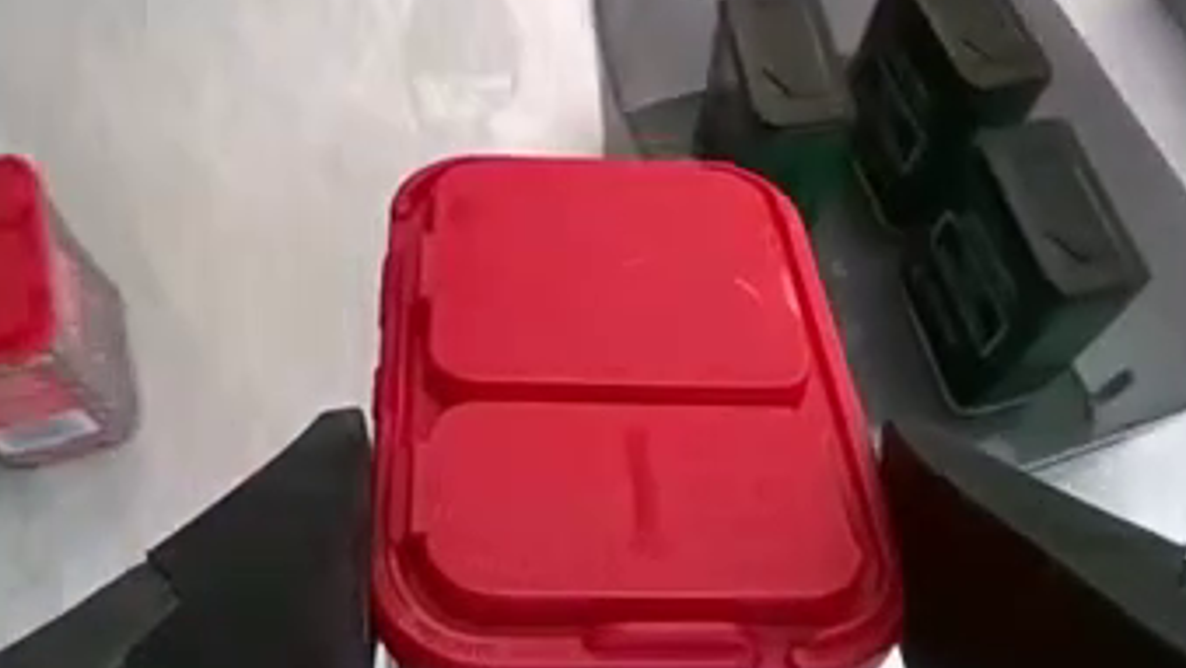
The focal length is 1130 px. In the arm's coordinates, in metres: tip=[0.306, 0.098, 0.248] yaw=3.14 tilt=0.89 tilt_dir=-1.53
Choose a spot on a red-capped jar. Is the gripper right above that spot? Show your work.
Red-capped jar: pixel (624, 459)
Going straight down, the gripper lands at: (631, 464)
Offset right in the image ≈ -0.001 m
Offset up in the image ≈ -0.004 m
Image right, in the arm's axes = (cos(yaw), sin(yaw)) = (cos(3.14), sin(3.14)) = (-1.000, 0.002)
Image up, in the arm's axes = (-sin(yaw), cos(yaw)) = (-0.002, -1.000)
Move = offset right × image right + offset up × image up = -0.001 × (-1.000, 0.002) + (-0.004) × (-0.002, -1.000) = (0.001, 0.004) m
Target = tip + move = (0.306, 0.098) + (0.001, 0.004) = (0.307, 0.102) m
Length of the move = √(0.001² + 0.004²) = 0.004 m
Lined up (within 0.02 m)? 0.004 < 0.02, so yes
